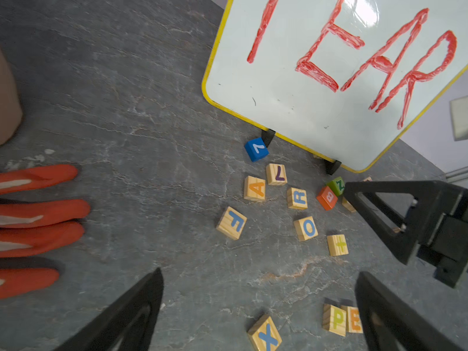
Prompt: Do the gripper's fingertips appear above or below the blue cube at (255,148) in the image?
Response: Below.

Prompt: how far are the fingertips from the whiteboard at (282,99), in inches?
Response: 10.8 in.

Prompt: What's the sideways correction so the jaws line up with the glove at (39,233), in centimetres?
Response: Left: 18.9 cm.

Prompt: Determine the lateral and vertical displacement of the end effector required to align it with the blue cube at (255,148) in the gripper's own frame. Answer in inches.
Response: Right: 0.2 in, down: 0.9 in.

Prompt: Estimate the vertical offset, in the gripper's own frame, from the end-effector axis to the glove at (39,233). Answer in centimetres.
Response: Down: 3.5 cm.

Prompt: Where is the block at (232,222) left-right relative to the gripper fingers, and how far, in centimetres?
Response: Left: 2.7 cm.

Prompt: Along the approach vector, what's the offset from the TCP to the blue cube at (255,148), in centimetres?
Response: 24.2 cm.

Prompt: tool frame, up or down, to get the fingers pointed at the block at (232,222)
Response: Down.

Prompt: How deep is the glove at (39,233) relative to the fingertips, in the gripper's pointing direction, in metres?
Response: 0.071 m.

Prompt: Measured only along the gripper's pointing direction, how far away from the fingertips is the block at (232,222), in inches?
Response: 5.6 in.

